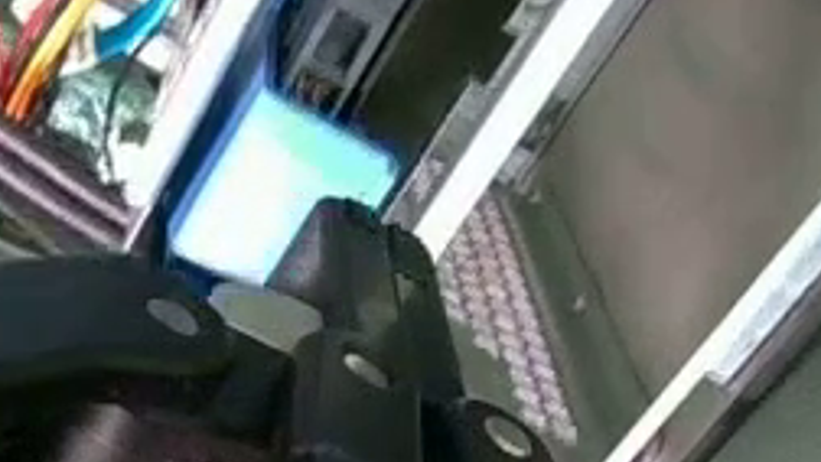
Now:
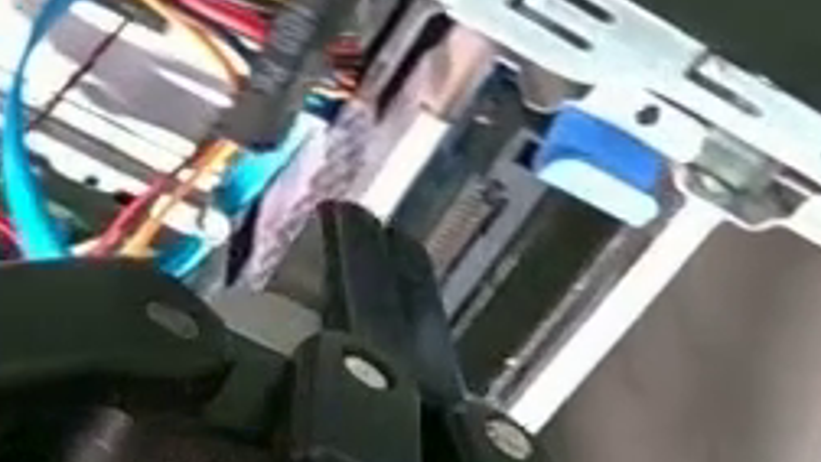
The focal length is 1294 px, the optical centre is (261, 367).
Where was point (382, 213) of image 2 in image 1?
out of view
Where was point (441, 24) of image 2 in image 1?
out of view
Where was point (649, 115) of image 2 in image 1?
out of view
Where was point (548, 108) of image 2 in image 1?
out of view
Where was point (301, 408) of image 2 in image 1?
on the gripper
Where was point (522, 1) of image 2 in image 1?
out of view
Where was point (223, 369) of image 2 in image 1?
on the gripper
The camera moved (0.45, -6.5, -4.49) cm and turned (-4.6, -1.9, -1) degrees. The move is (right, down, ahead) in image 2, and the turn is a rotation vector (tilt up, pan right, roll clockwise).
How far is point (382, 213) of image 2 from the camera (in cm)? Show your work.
Match in image 1: out of view, so can't triangulate
Estimated depth ~ 19.3 cm
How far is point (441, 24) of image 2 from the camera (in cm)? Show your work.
Match in image 1: out of view, so can't triangulate
Estimated depth ~ 21.2 cm
